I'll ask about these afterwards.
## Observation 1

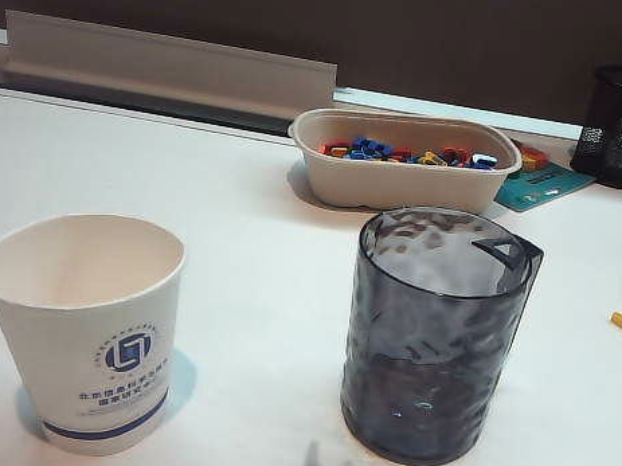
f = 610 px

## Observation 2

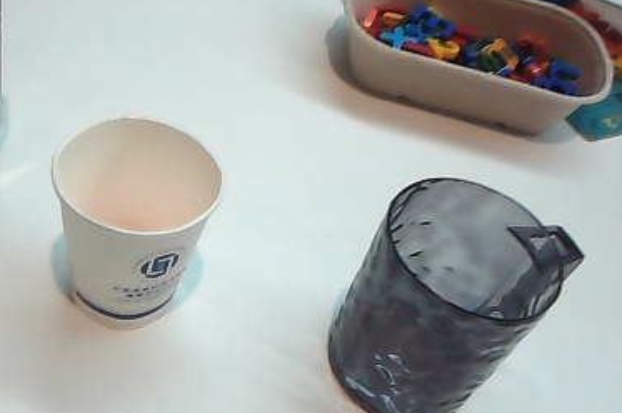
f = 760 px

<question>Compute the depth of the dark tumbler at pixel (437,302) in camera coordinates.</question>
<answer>298 mm</answer>
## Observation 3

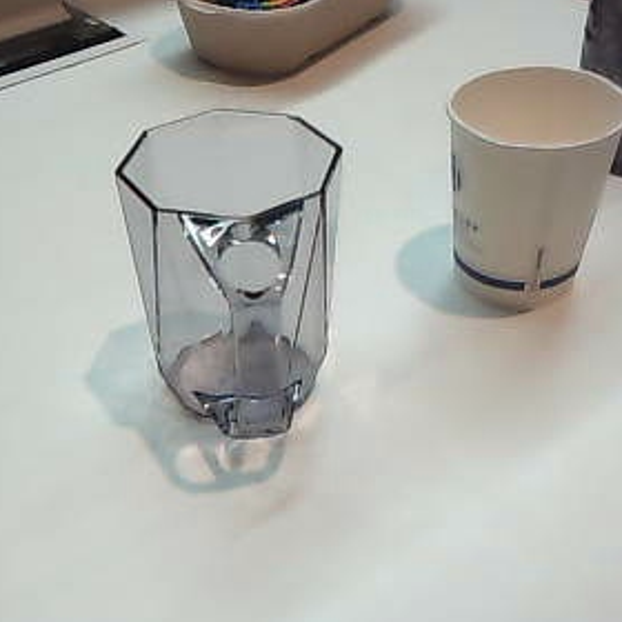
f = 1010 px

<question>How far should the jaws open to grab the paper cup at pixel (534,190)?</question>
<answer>59 mm</answer>
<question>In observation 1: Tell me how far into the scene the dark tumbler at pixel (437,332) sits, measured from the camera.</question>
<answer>240 mm</answer>
